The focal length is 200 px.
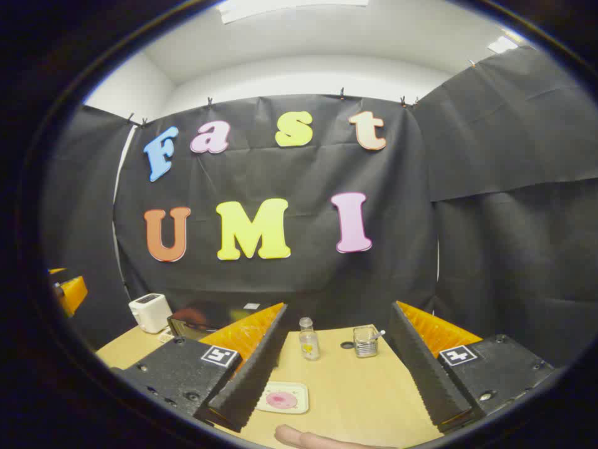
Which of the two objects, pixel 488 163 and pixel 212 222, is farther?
pixel 212 222

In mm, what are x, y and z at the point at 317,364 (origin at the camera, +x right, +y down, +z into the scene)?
(35, 528, 514)

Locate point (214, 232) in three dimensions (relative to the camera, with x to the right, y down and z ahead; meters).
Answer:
(-0.430, 0.041, 0.950)

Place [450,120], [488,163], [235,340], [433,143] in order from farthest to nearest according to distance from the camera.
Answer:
[433,143], [450,120], [488,163], [235,340]

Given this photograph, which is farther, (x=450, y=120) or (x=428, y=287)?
(x=428, y=287)

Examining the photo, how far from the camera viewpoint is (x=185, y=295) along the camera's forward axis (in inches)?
35.29

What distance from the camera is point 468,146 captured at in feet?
1.914

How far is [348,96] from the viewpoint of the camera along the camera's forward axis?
100.4 cm

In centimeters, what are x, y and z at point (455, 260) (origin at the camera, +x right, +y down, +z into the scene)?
(75.2, 20.1, 74.7)

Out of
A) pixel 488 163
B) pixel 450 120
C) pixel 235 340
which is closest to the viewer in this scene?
pixel 235 340

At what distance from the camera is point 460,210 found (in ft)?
2.324

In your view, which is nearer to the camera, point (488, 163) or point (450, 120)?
point (488, 163)

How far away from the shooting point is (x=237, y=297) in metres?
0.915

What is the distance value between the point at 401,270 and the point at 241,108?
1397mm

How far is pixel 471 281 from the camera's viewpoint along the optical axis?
619mm

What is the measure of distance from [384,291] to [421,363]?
99.9 cm

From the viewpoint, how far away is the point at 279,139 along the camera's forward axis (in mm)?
986

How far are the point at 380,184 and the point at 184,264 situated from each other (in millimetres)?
1121

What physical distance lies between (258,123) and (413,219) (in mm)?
1042

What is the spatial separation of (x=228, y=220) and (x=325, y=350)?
0.784 metres

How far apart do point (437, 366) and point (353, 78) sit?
163.0cm

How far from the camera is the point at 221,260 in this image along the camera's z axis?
94.2 cm

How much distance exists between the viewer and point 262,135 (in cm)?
98.5
